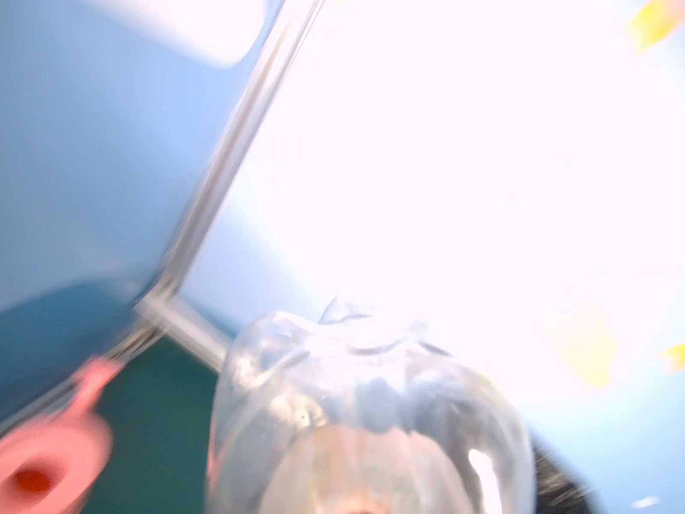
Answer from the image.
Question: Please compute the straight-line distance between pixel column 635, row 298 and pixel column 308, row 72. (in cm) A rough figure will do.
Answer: 55 cm

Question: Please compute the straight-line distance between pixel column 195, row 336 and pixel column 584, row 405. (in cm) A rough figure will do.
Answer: 72 cm

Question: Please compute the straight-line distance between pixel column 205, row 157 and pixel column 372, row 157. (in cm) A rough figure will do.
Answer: 24 cm

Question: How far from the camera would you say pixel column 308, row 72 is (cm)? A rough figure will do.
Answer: 39 cm

